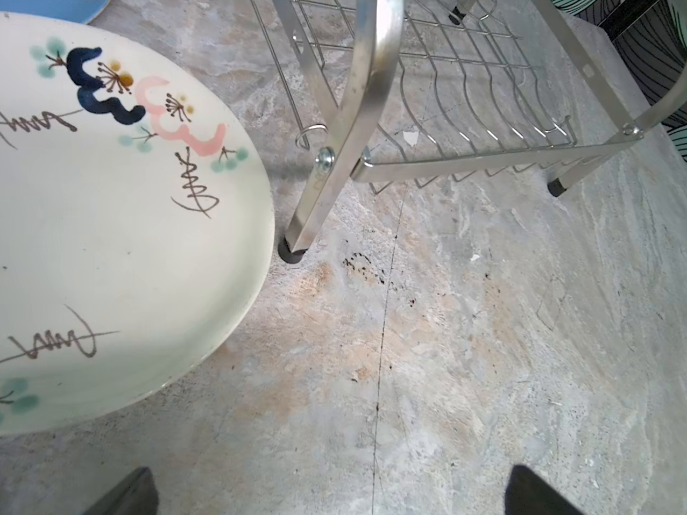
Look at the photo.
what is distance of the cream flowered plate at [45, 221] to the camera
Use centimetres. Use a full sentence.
In camera coordinates, the cream flowered plate at [45, 221] has a depth of 16.8 cm.
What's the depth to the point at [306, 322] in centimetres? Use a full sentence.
The point at [306, 322] is at a depth of 21.0 cm.
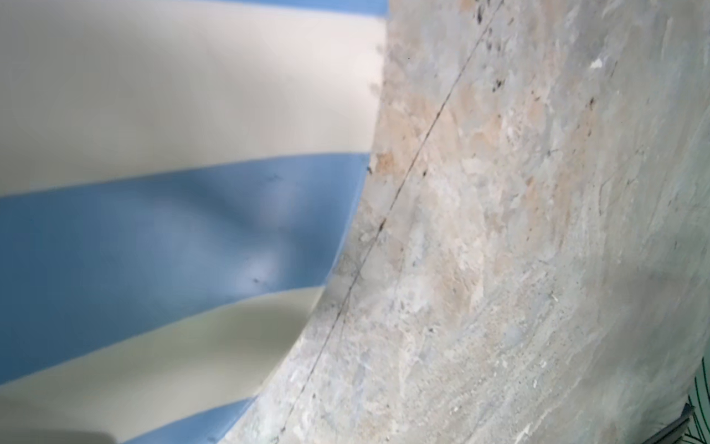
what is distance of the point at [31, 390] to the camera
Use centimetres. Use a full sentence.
In camera coordinates, the point at [31, 390] has a depth of 6.8 cm.
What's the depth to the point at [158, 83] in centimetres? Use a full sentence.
The point at [158, 83] is at a depth of 7.3 cm.
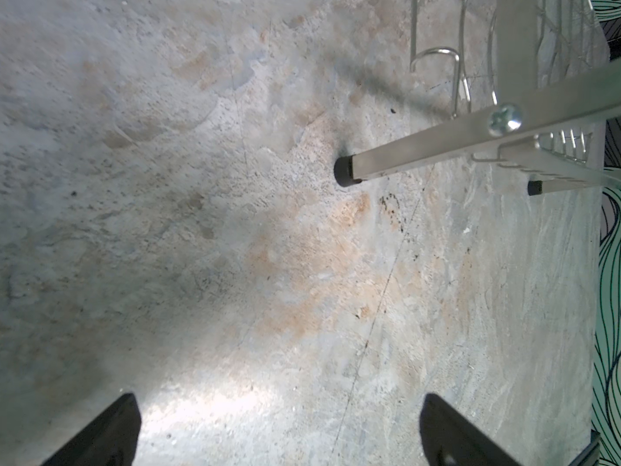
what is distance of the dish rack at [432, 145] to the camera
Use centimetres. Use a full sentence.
In camera coordinates, the dish rack at [432, 145] has a depth of 12.7 cm.
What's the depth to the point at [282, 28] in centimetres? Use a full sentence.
The point at [282, 28] is at a depth of 14.4 cm.
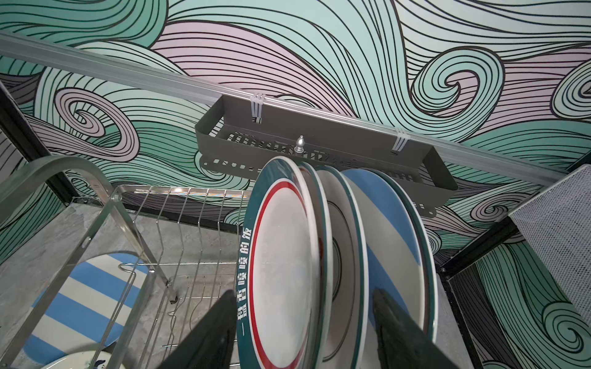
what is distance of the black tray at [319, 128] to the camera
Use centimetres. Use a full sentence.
In camera coordinates, the black tray at [319, 128] has a depth of 39.0 cm.
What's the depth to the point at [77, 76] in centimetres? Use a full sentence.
The point at [77, 76] is at a depth of 40.4 cm.
